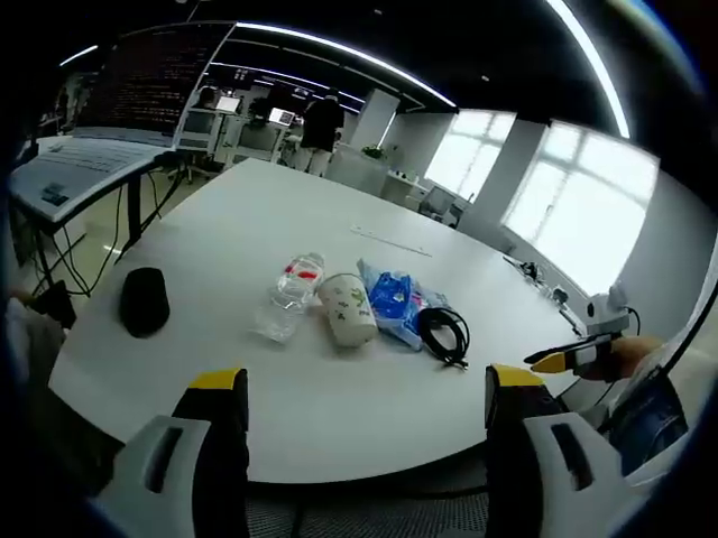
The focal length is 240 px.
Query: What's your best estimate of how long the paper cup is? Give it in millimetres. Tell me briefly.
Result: Along its longest axis, the paper cup measures 97 millimetres.
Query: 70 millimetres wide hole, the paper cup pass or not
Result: yes
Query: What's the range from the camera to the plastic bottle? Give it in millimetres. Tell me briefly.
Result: The camera sees the plastic bottle at a depth of 262 millimetres.
